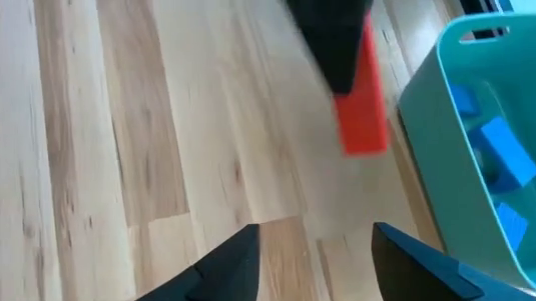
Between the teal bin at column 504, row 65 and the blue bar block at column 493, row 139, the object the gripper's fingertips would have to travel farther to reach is the teal bin.
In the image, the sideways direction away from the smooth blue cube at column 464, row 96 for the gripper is left.
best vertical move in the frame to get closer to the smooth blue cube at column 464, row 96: up
